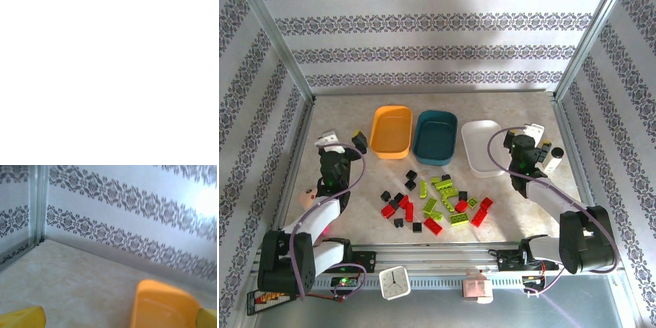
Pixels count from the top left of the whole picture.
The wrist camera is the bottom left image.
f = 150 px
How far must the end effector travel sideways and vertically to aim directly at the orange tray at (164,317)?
Roughly 10.9 centimetres to the right and 21.7 centimetres down.
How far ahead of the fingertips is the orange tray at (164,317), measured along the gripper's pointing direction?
It's 20.4 centimetres.
